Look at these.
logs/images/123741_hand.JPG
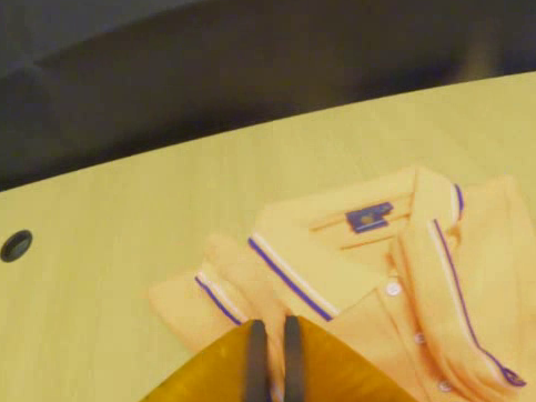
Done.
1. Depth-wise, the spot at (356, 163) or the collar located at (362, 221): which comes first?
collar located at (362, 221)
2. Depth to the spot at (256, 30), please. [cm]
38.0
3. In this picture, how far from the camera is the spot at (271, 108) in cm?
45.3
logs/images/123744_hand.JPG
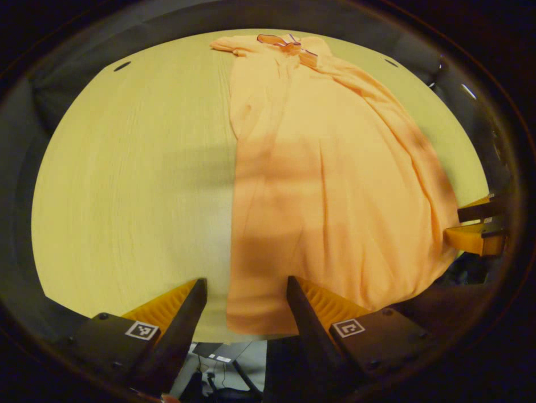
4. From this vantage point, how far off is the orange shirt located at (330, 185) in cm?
17.2
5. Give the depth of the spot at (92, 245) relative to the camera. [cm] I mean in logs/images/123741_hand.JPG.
34.5
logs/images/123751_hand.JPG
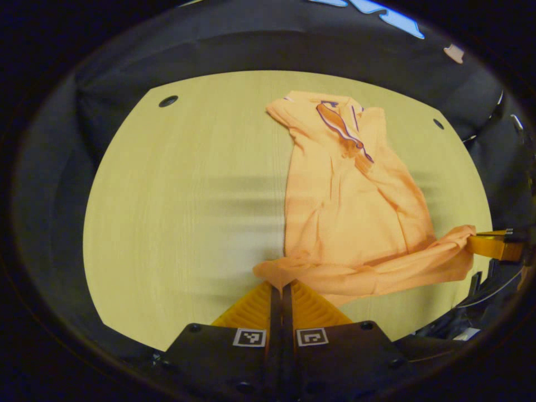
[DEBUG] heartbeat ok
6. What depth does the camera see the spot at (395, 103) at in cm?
50.9
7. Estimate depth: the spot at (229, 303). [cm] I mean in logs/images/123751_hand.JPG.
26.1
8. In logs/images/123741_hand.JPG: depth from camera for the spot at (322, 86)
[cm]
43.6
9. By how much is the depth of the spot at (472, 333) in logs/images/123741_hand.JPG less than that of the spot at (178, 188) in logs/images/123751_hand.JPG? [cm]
20.2
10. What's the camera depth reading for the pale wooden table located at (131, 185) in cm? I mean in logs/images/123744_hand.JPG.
16.5
